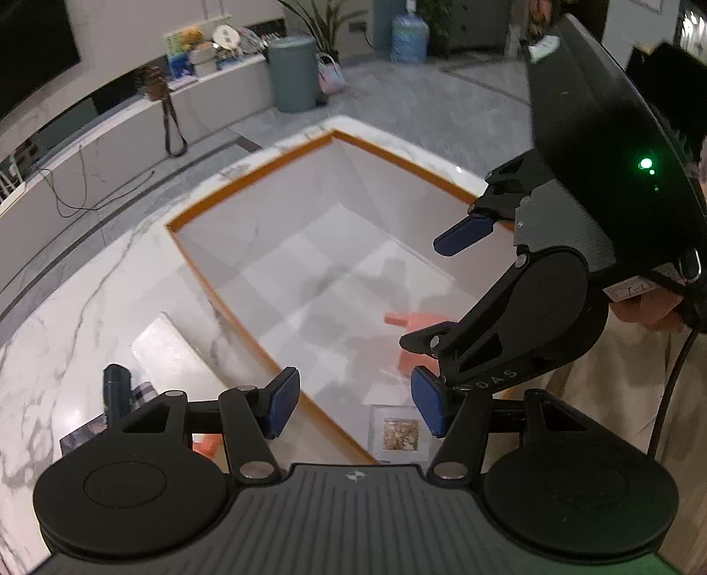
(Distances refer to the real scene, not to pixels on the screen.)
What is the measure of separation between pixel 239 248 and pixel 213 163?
116.0 centimetres

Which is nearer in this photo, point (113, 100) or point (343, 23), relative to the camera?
point (113, 100)

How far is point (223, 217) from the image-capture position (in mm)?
295

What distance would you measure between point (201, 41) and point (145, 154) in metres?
0.650

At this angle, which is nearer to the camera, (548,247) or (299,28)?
(548,247)

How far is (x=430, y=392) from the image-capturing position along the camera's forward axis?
11.2cm

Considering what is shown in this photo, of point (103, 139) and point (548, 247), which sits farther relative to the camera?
point (103, 139)

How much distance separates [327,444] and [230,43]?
185.5cm

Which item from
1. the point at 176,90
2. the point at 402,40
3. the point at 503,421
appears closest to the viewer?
the point at 503,421

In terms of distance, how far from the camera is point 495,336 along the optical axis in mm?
128

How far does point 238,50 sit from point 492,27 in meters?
2.401

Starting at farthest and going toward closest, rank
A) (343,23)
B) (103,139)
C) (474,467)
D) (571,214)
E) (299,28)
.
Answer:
(343,23)
(299,28)
(103,139)
(571,214)
(474,467)

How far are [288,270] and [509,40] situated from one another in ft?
12.033

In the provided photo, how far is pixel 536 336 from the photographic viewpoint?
10.6cm

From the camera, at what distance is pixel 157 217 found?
0.438 metres

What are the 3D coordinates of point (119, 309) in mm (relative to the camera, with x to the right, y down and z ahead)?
(-297, 19, 340)

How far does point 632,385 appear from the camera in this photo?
229mm

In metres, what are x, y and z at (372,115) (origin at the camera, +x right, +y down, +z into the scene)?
(0.088, -0.874, 1.439)

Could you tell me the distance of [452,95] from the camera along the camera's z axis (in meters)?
1.618

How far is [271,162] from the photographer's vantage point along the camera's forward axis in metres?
0.299

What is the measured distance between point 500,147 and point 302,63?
1.008m

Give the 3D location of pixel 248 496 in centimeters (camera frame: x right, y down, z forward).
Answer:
(-2.0, 3.8, 5.1)

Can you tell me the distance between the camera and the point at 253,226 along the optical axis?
33.1 centimetres
